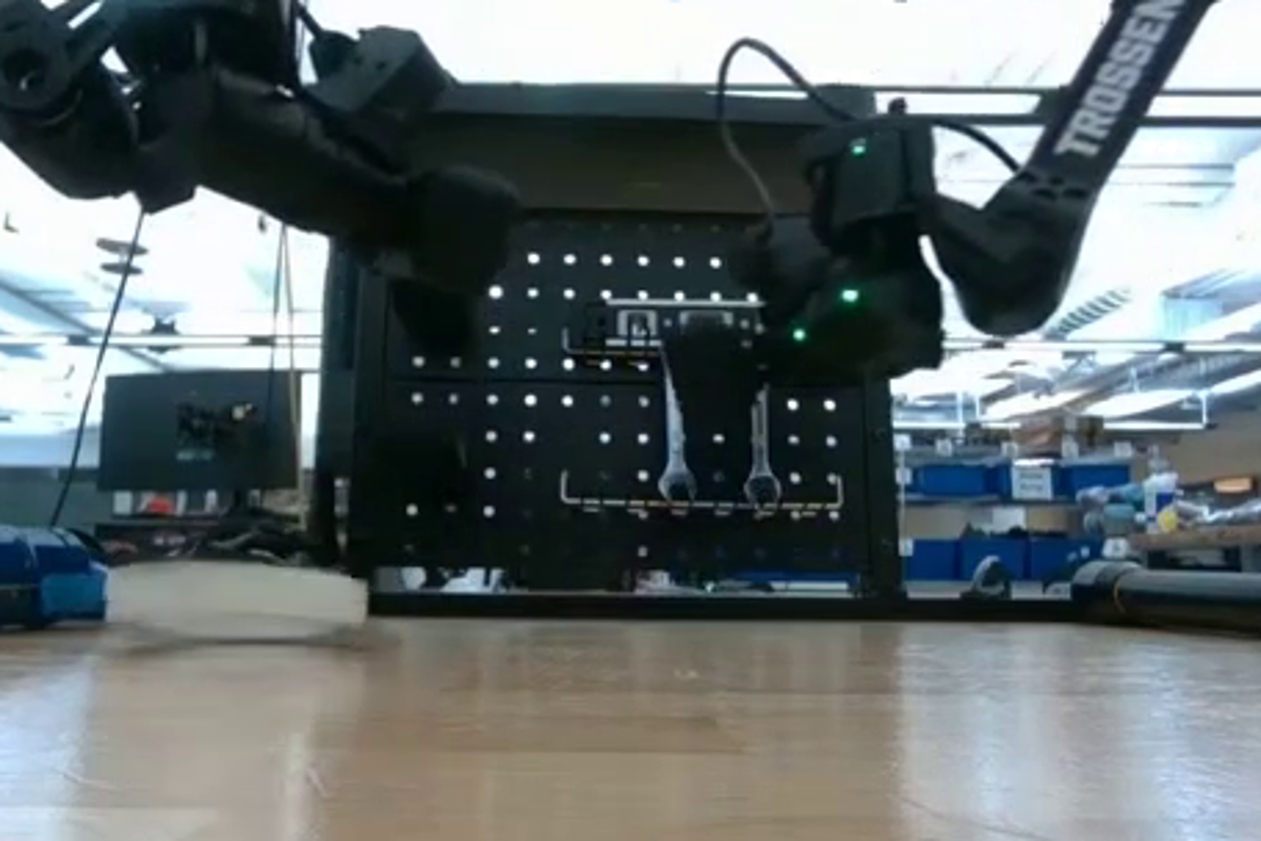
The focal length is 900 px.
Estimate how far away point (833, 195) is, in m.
0.53
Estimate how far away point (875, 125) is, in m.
0.52
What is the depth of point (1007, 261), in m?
0.46
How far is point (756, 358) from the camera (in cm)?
60.5
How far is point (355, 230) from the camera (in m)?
0.47
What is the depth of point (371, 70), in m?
0.46
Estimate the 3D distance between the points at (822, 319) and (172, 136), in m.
0.36
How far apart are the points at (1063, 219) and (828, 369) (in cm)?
14.9
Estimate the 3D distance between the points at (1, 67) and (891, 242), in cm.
44.3
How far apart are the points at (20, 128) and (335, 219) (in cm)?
13.9
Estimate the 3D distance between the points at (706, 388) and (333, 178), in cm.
26.4
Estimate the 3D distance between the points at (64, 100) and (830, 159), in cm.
39.5
